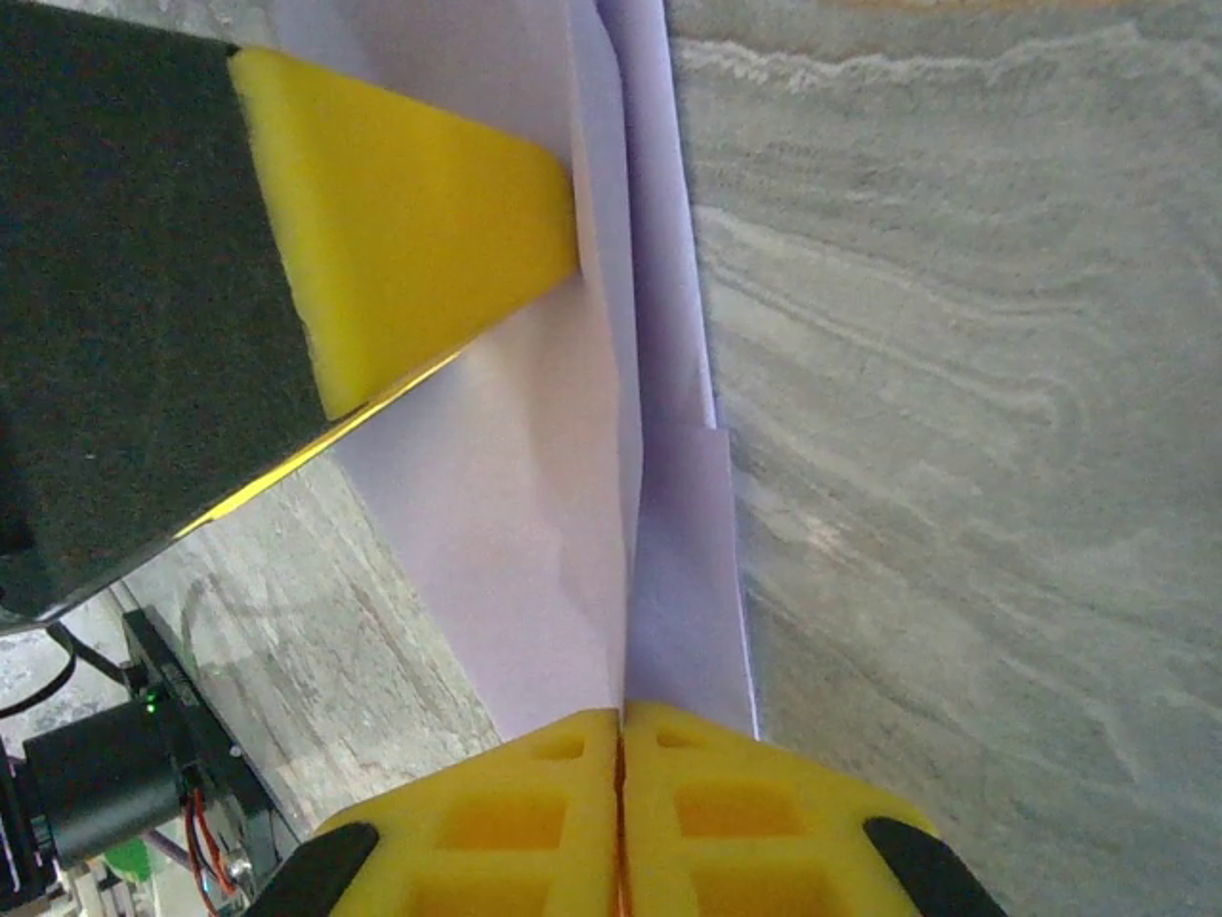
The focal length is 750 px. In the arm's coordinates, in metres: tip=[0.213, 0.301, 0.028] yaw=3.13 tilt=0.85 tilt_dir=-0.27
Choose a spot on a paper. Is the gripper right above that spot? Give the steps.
Paper: at (552, 514)
Spot straight below the gripper: (678, 709)
Gap right in the picture ≈ -0.023 m
Gap up in the picture ≈ 0.022 m
Picture right, in the arm's axes = (cos(yaw), sin(yaw)) = (cos(3.13), sin(3.13)) = (-1.000, 0.012)
Picture up, in the arm's axes = (-sin(yaw), cos(yaw)) = (-0.012, -1.000)
Move = gap right × picture right + gap up × picture up = -0.023 × (-1.000, 0.012) + 0.022 × (-0.012, -1.000) = (0.023, -0.022) m
Target = tip + move = (0.213, 0.301) + (0.023, -0.022) = (0.236, 0.279) m
Distance to move = √(0.023² + (-0.022)²) = 0.032 m
Lined up (within 0.02 m)? 0.032 ≥ 0.02, so no
